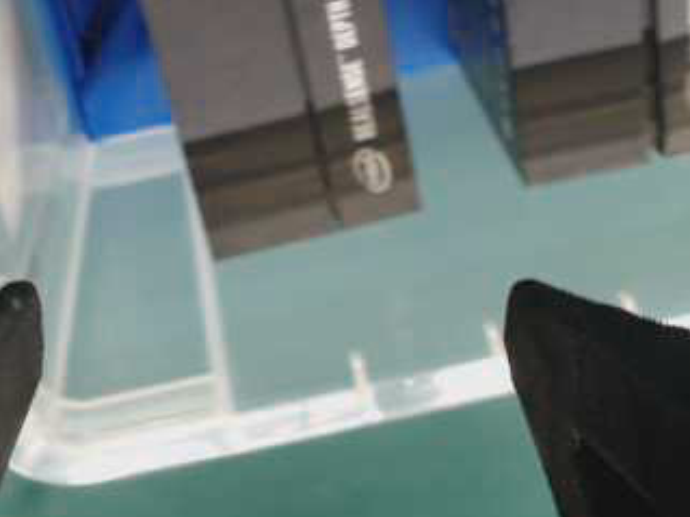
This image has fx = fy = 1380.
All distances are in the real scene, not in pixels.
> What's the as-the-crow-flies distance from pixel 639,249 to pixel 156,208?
5.1 inches
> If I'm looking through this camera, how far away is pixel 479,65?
14.2 inches
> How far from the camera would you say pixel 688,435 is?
4.3 inches
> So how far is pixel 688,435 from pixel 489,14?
9.0 inches
